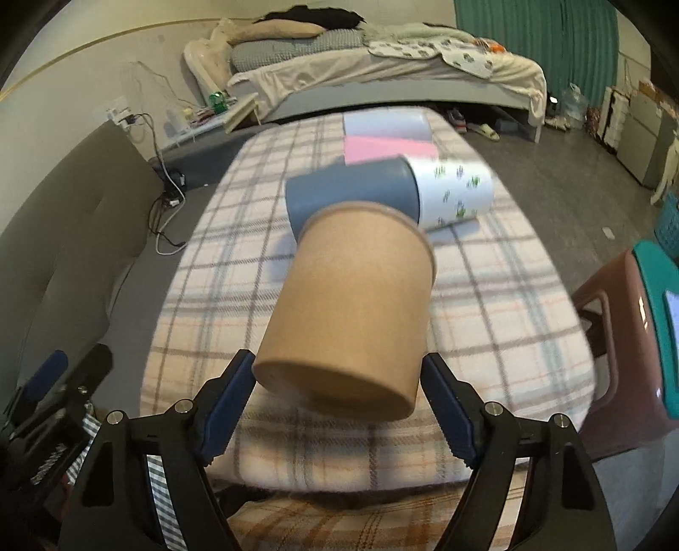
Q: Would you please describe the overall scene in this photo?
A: A black gripper with two fingers is reaching toward a brown cup above a surface covered with a plaid cloth, where several other cups lie. Behind it is a bed with bedding piled on it, and a green curtain hangs in the background. A grey padded backrest is on the left and a stool with a green top is on the right.
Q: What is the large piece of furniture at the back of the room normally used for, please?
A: Sleeping or resting.
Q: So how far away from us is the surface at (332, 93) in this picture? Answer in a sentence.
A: The distance from the camera to the surface at (332, 93) is 1.180 meters.
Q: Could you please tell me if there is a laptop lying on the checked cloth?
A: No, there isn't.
